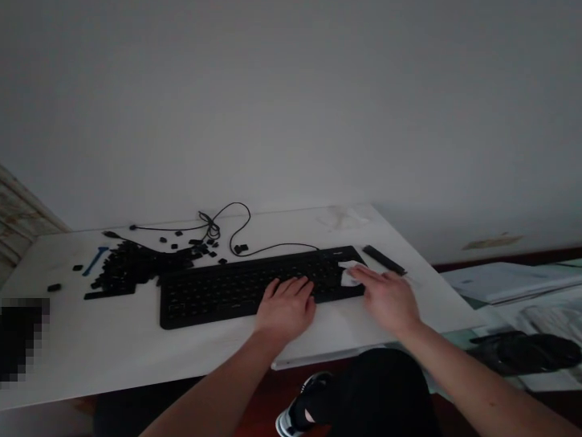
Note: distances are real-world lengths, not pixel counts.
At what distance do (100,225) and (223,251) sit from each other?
0.33 meters

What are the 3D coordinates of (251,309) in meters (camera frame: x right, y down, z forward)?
(-0.072, 0.218, 0.433)

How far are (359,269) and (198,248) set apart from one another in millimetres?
351

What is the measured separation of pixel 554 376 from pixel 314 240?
62.3 cm

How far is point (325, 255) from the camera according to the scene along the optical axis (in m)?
0.55

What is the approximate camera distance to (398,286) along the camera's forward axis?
0.42 metres

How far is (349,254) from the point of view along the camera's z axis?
0.55m

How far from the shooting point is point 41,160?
600 mm

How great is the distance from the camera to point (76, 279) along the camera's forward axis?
45.0 cm

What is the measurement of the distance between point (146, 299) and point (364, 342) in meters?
0.40

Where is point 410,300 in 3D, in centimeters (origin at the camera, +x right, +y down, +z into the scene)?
(18.6, 17.3, 40.9)

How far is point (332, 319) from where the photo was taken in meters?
0.43

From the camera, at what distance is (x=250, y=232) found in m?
0.62

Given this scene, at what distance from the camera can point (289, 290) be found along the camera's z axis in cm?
44.1

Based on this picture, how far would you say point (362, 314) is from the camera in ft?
1.43

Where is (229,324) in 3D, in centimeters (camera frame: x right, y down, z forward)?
(-10.8, 24.8, 41.2)
